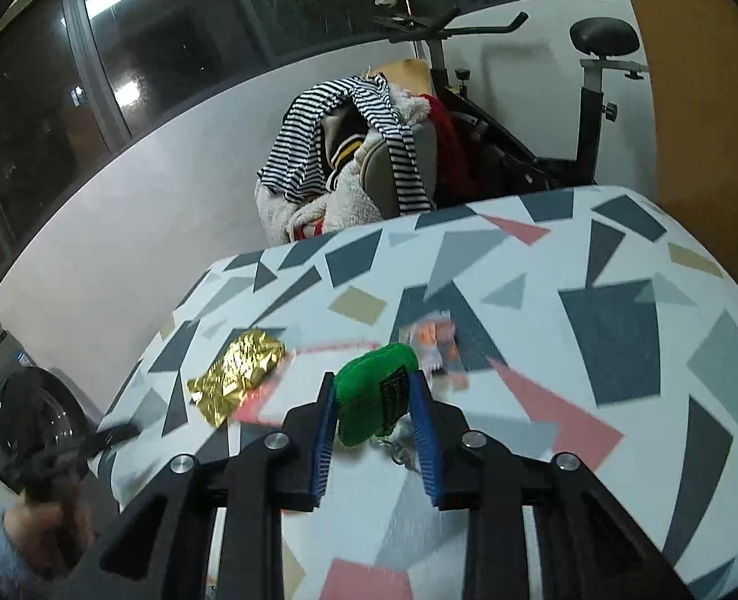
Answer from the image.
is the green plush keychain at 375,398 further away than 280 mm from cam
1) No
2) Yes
1
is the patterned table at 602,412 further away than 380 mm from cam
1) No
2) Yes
1
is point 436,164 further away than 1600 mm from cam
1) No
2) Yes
1
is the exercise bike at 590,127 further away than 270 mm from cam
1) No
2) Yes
2
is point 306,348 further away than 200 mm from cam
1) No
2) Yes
2
